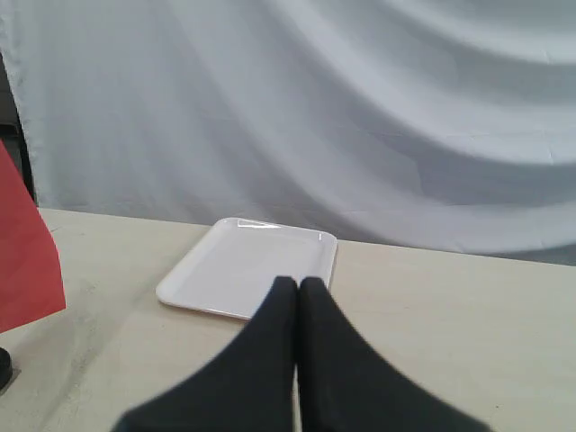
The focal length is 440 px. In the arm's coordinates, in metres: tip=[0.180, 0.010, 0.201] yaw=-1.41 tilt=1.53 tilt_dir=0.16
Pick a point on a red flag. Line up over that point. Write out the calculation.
Red flag: at (31, 278)
Going straight down, the gripper lands: below the picture
Offset right in the picture ≈ -0.207 m
Offset up in the picture ≈ 0.228 m
Picture right, in the arm's axes = (cos(yaw), sin(yaw)) = (cos(-1.41), sin(-1.41)) = (0.160, -0.987)
Picture up, in the arm's axes = (-sin(yaw), cos(yaw)) = (0.987, 0.160)
Move = offset right * picture right + offset up * picture up = -0.207 * (0.160, -0.987) + 0.228 * (0.987, 0.160) = (0.192, 0.241) m
Target = tip + move = (0.180, 0.010) + (0.192, 0.241) = (0.372, 0.251) m
Length of the move = sqrt(0.192^2 + 0.241^2) = 0.308 m
Lined up before moving (within 0.02 m)? 0.308 >= 0.02, so no
